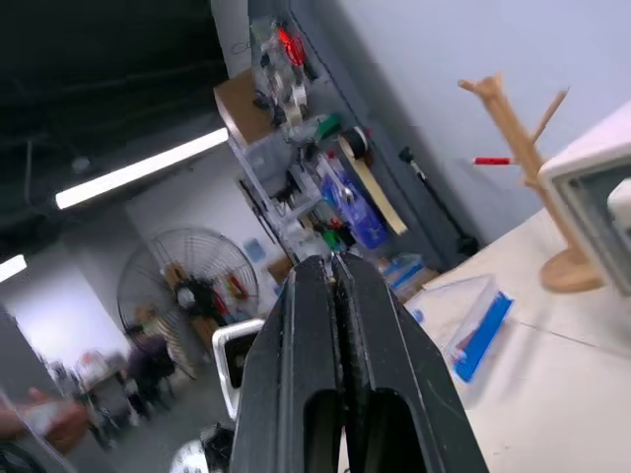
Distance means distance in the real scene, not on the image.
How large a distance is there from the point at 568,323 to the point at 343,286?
468mm

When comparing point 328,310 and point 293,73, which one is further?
point 293,73

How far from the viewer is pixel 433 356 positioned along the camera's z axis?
2.60 inches

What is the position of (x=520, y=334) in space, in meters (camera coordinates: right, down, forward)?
(0.259, 0.122, 0.474)

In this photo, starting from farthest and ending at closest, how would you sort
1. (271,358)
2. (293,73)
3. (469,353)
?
(293,73)
(469,353)
(271,358)

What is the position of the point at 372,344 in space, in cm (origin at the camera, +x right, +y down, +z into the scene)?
(1.0, 1.8, 6.5)

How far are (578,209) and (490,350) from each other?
0.729 ft

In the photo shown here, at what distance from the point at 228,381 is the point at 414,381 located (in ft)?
0.83

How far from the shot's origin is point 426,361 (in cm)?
6.5

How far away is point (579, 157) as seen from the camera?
301 mm

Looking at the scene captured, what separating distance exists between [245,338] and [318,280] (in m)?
0.23

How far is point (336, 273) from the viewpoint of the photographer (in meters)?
0.09

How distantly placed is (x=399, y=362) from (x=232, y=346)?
0.817ft

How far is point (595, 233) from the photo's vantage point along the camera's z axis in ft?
1.06

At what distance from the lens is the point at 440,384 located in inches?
2.42

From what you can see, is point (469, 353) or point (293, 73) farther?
point (293, 73)

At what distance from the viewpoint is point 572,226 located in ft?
1.10

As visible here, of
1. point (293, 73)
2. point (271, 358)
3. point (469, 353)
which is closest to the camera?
point (271, 358)

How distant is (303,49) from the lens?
4.331 feet

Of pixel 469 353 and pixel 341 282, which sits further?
pixel 469 353

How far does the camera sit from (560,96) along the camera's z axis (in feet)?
1.55

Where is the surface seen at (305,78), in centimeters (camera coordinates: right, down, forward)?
(-1.7, -56.5, 139.3)

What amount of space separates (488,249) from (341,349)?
77.2cm
